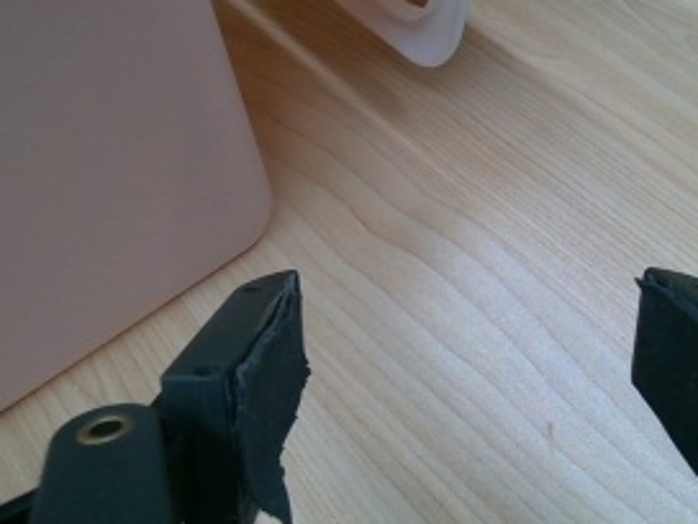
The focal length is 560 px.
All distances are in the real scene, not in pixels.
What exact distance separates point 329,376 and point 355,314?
0.077 ft

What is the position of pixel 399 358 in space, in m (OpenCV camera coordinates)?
(0.017, 0.032, 0.187)

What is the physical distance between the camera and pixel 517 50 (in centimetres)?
25.5

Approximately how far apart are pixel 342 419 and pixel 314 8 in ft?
0.671

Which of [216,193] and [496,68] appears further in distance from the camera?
[496,68]

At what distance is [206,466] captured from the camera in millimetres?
72

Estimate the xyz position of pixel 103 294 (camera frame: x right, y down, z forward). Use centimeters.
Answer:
(-7.4, 1.0, 18.1)

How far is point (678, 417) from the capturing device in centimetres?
8.1

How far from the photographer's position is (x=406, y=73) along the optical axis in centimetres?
25.3

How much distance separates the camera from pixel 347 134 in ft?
0.782

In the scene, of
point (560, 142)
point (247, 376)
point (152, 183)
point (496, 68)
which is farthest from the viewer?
point (496, 68)

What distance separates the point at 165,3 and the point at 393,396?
125 millimetres

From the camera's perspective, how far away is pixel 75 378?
0.197 meters

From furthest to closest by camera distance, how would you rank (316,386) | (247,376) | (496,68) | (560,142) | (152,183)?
(496,68), (560,142), (316,386), (152,183), (247,376)

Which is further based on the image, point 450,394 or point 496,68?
point 496,68

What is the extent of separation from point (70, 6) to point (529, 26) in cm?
21.3

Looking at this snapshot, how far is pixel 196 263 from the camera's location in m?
0.198

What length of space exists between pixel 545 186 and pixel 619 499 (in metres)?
0.117

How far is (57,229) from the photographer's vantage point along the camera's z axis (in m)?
0.154

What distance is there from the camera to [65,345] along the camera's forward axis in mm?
186

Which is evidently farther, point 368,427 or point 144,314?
point 144,314

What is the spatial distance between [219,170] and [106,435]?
0.116 m

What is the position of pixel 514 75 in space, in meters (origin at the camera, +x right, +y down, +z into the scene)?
(0.076, -0.085, 0.247)
